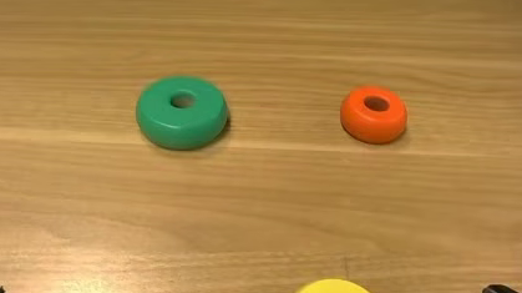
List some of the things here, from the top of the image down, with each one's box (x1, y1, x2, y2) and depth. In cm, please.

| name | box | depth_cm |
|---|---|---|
| green ring | [136, 76, 228, 150] | 29.3 |
| orange ring | [340, 86, 407, 143] | 31.2 |

